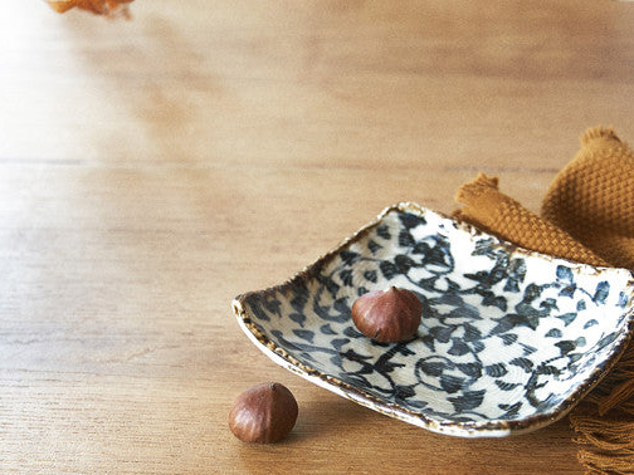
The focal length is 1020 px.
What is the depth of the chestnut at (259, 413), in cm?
60.9
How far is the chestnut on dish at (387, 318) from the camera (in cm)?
68.8
